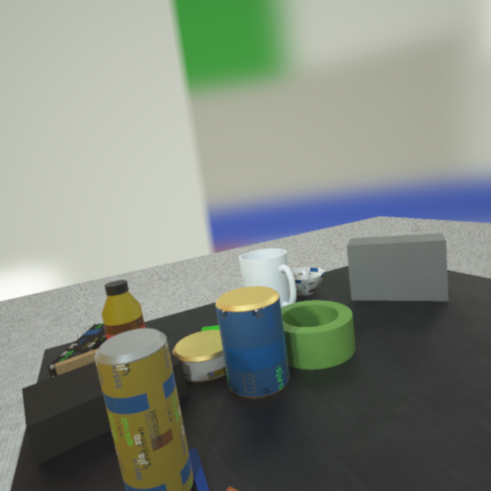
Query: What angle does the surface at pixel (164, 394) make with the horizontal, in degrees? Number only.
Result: 90
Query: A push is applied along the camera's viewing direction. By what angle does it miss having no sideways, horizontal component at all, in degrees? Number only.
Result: 79
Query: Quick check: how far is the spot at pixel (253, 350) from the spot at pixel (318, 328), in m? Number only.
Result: 0.101
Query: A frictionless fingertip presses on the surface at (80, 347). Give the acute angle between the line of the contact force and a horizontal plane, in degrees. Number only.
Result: 90
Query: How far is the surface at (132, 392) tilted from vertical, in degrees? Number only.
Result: 0
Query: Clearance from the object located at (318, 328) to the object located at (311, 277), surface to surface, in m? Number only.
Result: 0.136
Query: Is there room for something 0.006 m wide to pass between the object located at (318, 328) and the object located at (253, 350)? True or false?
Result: true
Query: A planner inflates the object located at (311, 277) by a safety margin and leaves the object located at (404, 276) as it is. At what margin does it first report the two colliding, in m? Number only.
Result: 0.053
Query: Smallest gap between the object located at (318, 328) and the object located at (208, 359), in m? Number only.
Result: 0.048
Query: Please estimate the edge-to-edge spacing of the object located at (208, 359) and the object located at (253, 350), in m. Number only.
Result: 0.006
